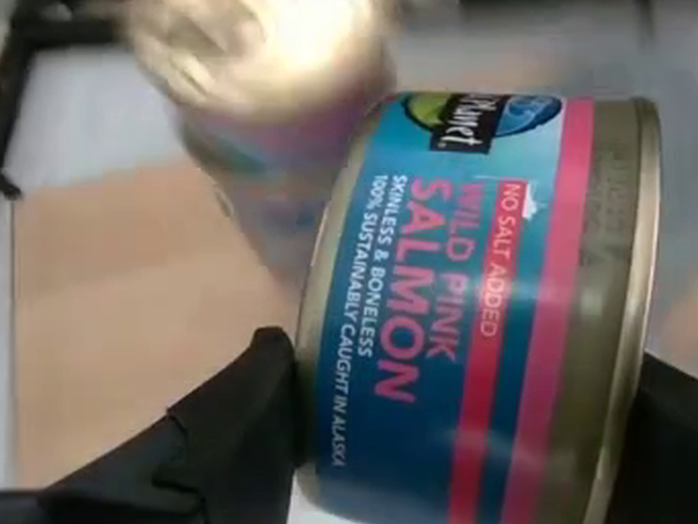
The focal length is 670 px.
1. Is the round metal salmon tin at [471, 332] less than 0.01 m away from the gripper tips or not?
No
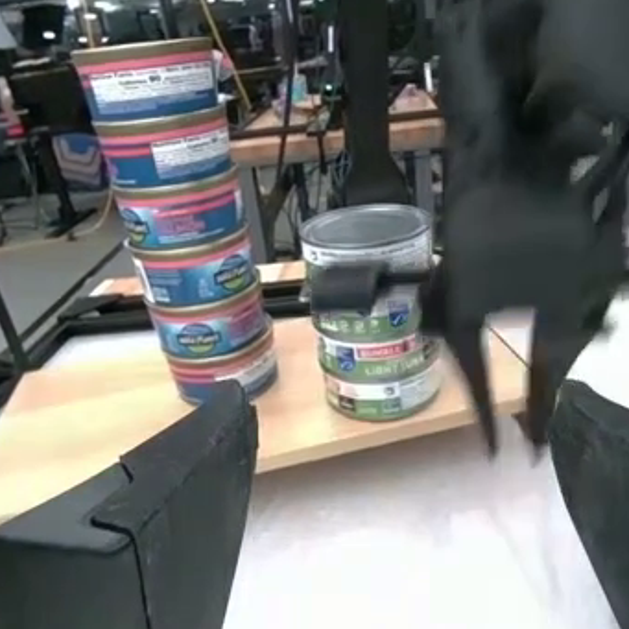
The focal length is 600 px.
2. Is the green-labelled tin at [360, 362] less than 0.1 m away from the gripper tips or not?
No
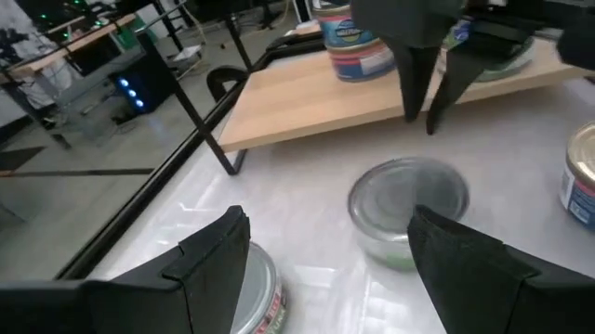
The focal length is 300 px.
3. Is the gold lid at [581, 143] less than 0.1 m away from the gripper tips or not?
No
